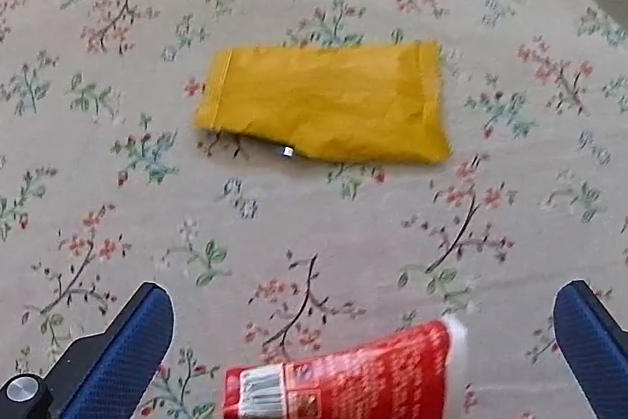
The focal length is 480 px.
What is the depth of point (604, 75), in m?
0.292
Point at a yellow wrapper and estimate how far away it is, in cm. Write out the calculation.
Pixel: (355, 103)
Edge pixels: (198, 109), (439, 101)
Size in pixels = √((439 - 198)² + (109 - 101)²) = 241 px
Real size ≈ 13.3 cm
Distance from the camera = focal length × real size / size in pixels = 480 × 13.3 / 241 = 26.5 cm
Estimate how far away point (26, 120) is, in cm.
24.7
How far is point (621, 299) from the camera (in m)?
0.227
